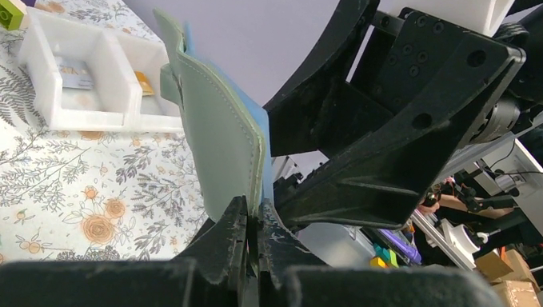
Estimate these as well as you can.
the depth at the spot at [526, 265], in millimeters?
About 3812 millimeters.
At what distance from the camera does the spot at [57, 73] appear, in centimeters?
It's about 43.7 centimeters away.
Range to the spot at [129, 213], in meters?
Roughly 0.477 meters from the viewpoint.
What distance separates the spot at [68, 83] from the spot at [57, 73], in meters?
Roughly 0.103 meters in a straight line.
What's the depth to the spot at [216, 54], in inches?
The camera is 33.1 inches from the spot at [216, 54].
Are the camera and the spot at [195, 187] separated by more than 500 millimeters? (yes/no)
yes
